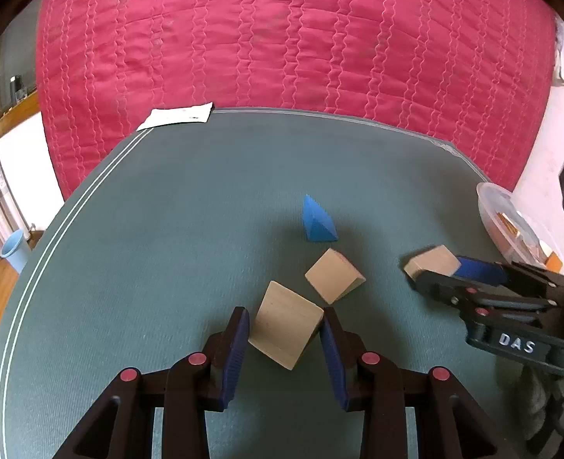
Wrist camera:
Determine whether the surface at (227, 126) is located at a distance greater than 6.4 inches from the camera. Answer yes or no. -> Yes.
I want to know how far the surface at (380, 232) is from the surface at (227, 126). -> 12.4 inches.
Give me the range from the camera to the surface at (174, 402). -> 1.9 inches.
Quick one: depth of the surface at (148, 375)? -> 2.5 inches.
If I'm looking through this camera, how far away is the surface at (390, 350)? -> 5.1 inches.
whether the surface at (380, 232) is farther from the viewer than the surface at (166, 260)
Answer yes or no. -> Yes.
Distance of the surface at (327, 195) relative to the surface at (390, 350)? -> 6.6 inches.
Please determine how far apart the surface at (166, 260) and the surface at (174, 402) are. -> 5.4 inches.
